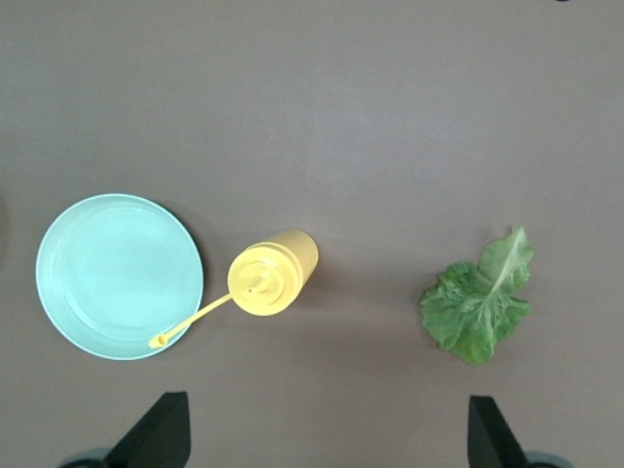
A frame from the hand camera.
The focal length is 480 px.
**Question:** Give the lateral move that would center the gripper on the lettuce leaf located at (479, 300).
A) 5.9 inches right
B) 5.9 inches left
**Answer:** A

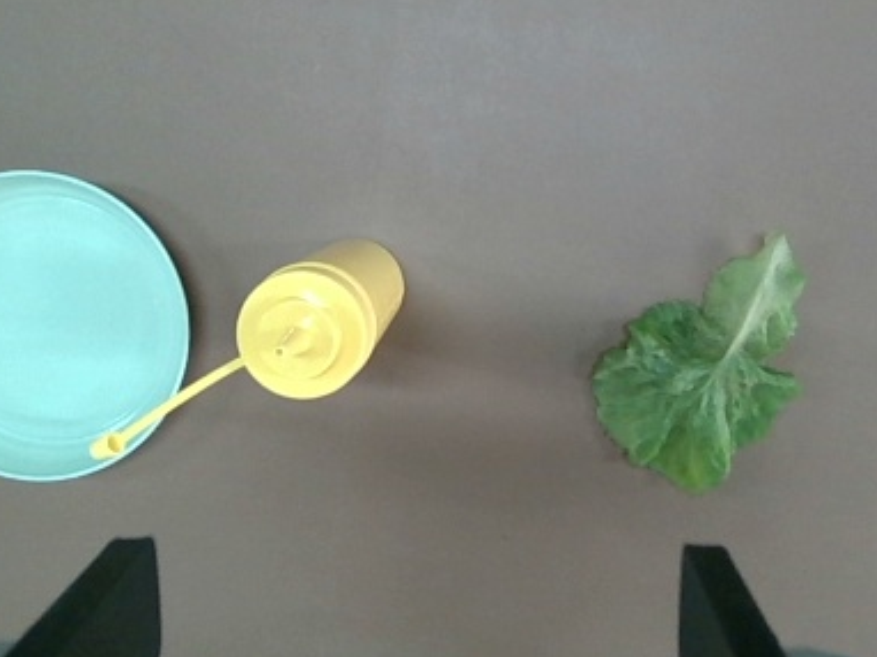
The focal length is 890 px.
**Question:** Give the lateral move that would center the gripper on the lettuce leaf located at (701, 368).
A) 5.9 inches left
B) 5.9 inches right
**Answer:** B

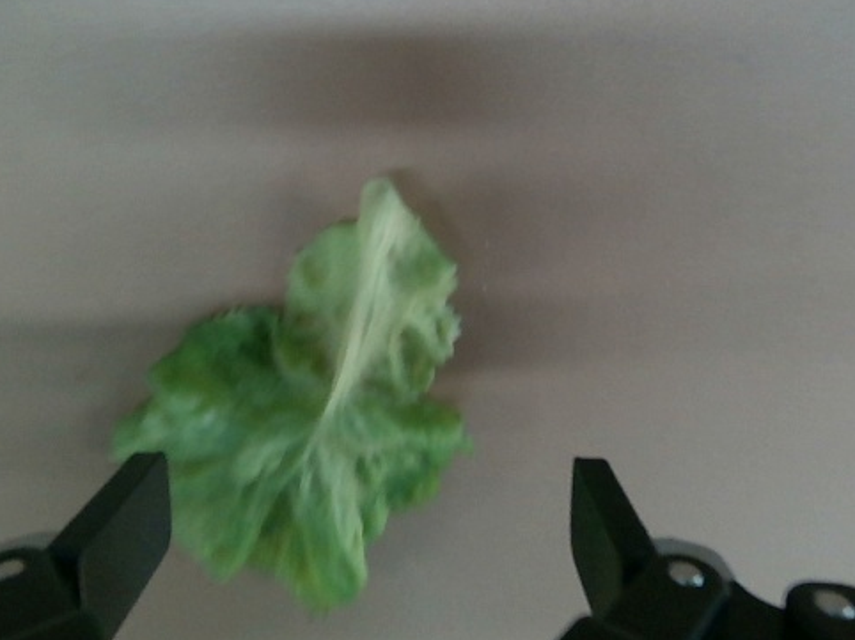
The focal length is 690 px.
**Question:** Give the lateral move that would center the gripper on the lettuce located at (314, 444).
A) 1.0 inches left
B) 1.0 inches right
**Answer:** A

